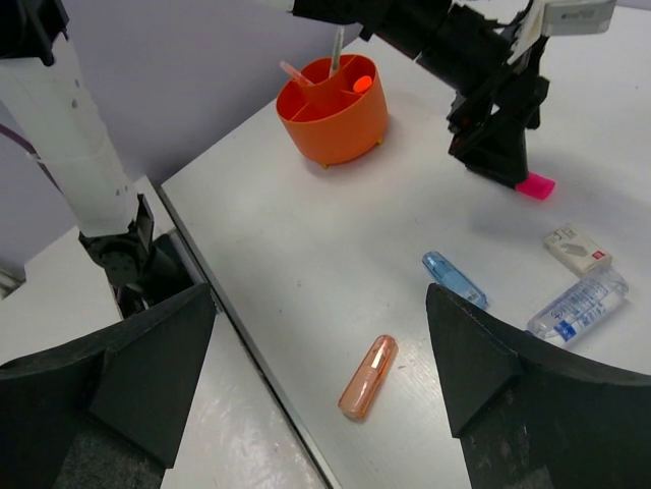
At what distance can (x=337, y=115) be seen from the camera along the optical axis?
499mm

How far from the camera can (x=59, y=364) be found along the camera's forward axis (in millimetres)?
74

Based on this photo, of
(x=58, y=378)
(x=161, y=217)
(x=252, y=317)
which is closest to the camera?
(x=58, y=378)

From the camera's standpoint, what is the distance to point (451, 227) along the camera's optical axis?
457 millimetres

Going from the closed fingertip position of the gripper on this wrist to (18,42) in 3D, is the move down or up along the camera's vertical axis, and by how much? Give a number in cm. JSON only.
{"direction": "up", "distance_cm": 16.1}

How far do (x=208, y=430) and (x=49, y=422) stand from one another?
398 millimetres

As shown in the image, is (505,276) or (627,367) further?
(505,276)

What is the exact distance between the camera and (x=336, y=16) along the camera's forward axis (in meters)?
0.30

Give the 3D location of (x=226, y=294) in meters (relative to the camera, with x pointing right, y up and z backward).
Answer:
(-0.141, -0.069, -0.519)

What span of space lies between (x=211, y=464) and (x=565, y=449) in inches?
16.28

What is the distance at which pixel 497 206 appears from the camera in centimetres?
45.2

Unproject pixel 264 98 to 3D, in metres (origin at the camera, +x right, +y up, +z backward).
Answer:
(-0.139, 0.287, -0.800)

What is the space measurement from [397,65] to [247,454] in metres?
0.62

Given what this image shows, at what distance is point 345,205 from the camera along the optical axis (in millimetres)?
535

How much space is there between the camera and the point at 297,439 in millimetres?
379

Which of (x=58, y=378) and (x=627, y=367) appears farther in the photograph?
(x=627, y=367)

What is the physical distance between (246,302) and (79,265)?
36.5 centimetres

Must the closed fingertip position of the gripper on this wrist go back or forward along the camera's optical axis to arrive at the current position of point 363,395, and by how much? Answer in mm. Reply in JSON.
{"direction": "forward", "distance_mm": 222}

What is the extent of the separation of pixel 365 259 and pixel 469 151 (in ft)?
0.56

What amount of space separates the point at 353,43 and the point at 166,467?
0.81 meters

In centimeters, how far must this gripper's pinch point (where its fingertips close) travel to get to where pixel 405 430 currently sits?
26.1

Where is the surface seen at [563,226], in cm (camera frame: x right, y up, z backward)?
(23.6, 1.5, -41.0)

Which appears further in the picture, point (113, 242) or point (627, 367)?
point (113, 242)

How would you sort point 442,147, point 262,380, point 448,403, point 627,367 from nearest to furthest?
1. point 448,403
2. point 627,367
3. point 262,380
4. point 442,147

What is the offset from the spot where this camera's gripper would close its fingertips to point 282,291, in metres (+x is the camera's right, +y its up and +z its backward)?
(-0.058, -0.042, -0.341)

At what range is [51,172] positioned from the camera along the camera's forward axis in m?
0.37

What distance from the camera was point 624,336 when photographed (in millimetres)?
334
